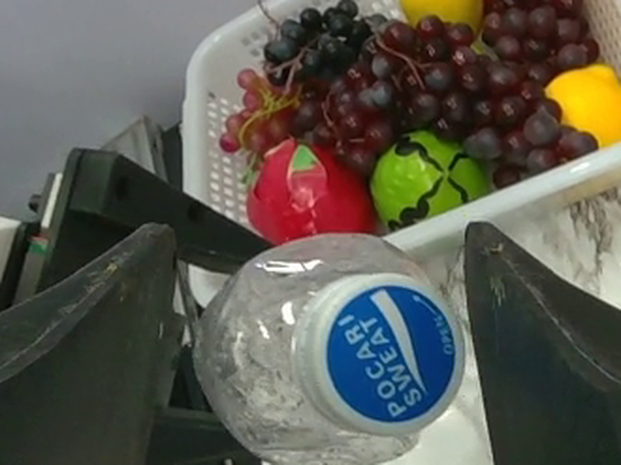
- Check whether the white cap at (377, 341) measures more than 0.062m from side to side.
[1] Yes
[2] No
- 2
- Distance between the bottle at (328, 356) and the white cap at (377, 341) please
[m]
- 0.009m
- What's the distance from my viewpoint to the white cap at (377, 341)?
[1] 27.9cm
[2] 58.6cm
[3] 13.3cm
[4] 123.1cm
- 3
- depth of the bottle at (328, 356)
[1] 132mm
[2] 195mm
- 1
